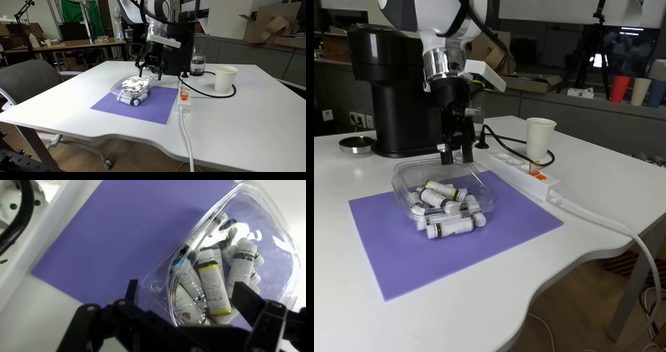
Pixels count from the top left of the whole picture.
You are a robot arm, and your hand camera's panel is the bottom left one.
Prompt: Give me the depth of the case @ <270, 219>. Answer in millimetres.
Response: roughly 285 millimetres

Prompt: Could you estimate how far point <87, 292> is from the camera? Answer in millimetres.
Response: roughly 196 millimetres

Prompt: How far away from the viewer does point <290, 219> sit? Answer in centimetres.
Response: roughly 30.6 centimetres

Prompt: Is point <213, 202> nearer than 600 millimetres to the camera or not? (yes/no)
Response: yes

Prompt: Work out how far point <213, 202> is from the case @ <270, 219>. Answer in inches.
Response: roughly 4.4 inches

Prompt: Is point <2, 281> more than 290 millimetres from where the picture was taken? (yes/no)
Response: no

